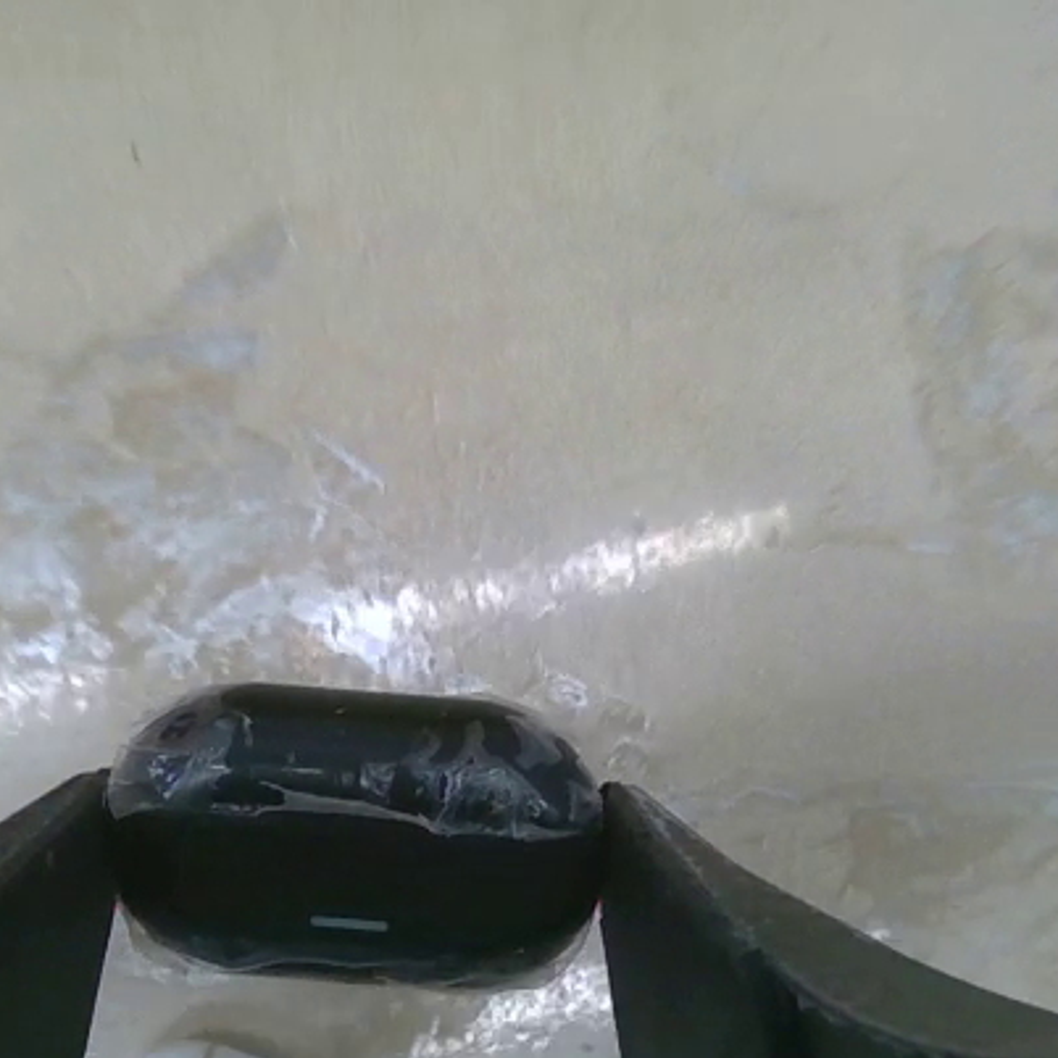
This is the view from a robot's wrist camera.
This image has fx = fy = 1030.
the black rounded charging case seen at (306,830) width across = 1.4 inches
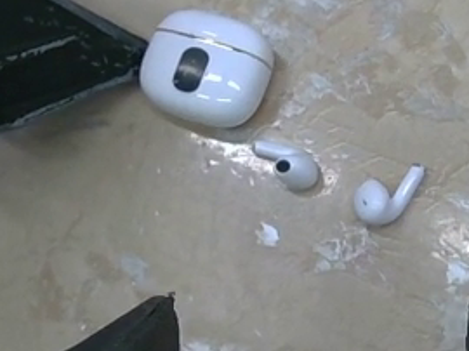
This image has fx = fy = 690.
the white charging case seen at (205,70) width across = 2.1 inches
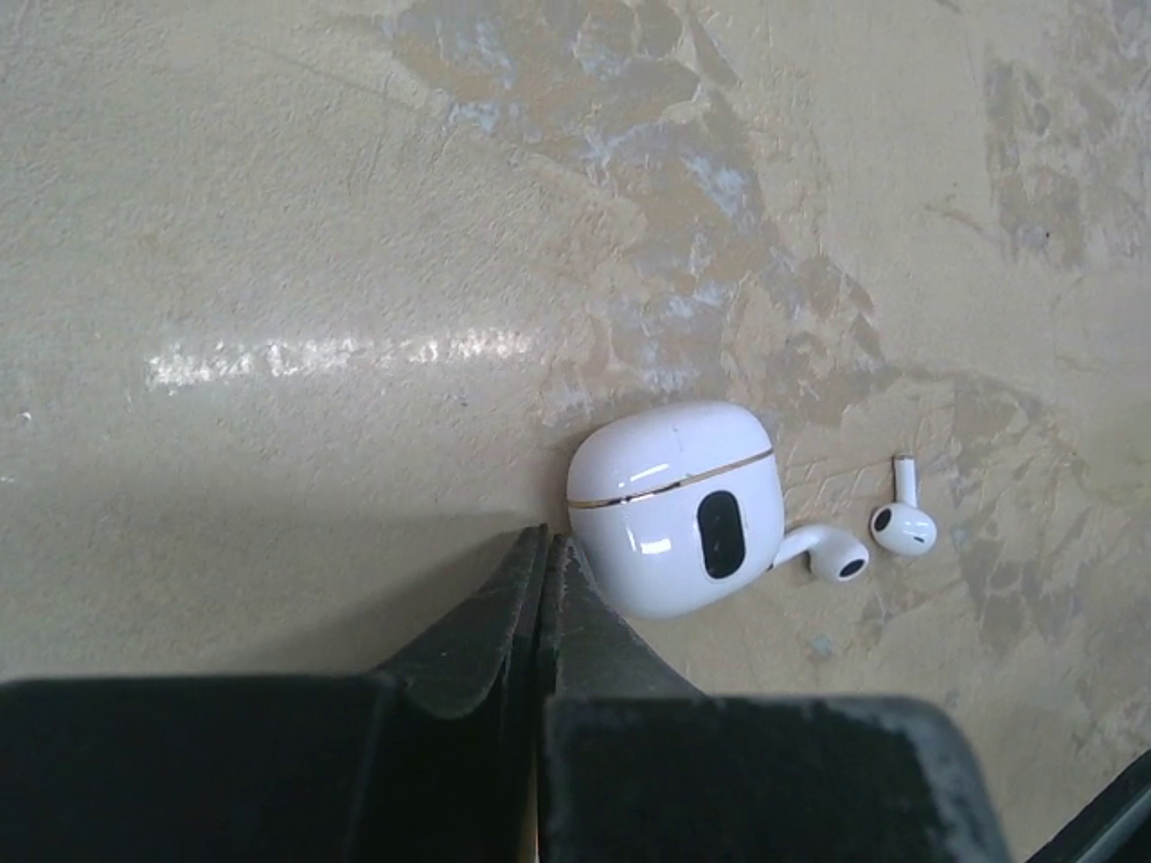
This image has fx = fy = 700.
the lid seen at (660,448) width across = 0.7 inches
